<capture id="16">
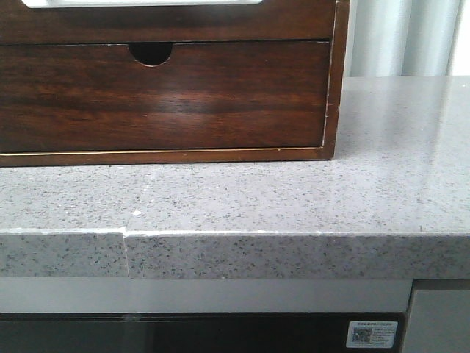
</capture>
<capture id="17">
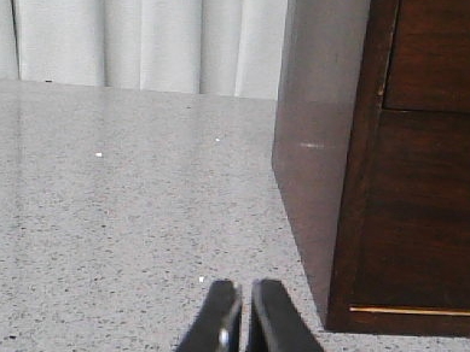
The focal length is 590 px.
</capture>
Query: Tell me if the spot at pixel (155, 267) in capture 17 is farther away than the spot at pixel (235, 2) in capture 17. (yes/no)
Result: no
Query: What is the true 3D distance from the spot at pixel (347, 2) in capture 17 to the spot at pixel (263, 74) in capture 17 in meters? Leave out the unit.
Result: 0.495
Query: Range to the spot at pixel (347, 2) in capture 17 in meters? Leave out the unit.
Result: 0.285
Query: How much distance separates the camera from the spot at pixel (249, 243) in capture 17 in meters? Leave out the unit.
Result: 0.391
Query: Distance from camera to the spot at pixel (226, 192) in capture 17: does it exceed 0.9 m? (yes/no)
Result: no
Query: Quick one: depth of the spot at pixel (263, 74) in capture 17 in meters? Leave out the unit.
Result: 0.778
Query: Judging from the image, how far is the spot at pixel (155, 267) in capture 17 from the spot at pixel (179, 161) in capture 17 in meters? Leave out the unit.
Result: 0.188
